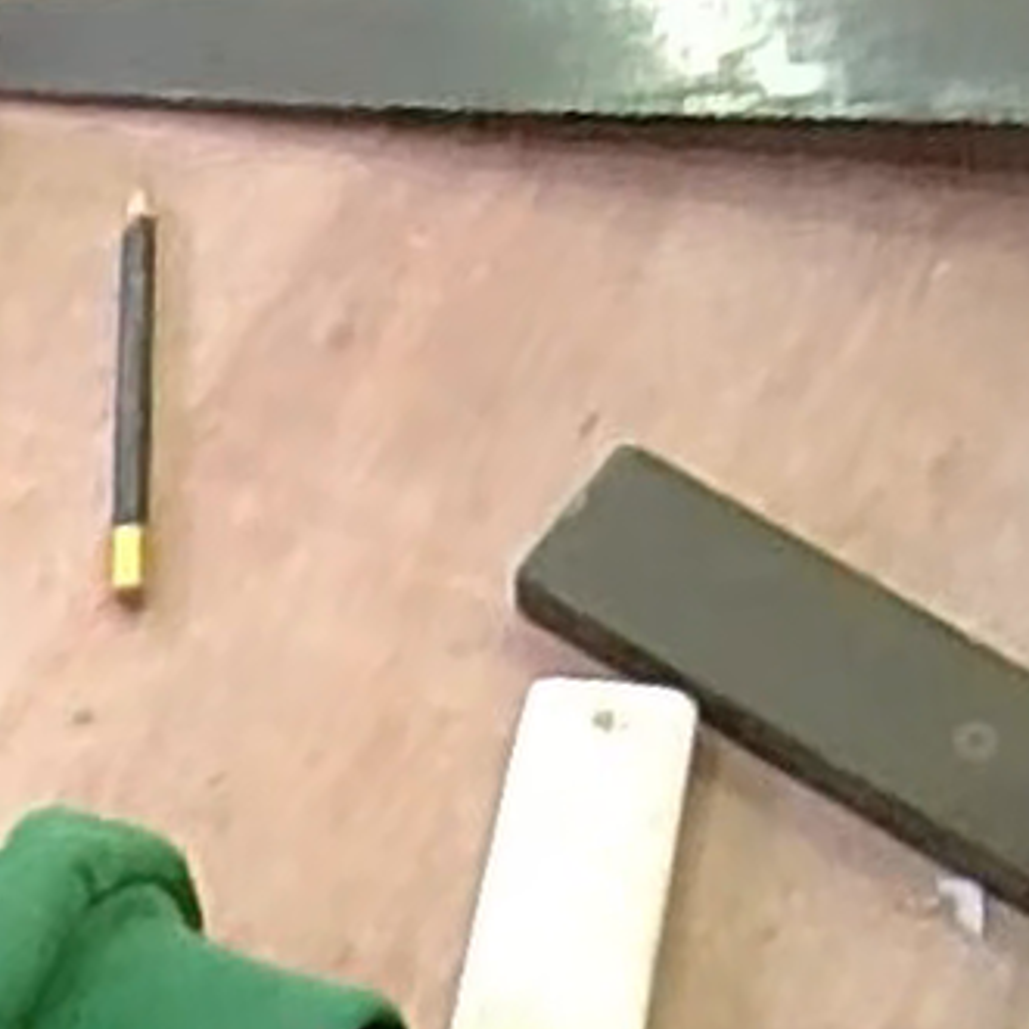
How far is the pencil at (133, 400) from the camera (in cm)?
64.2
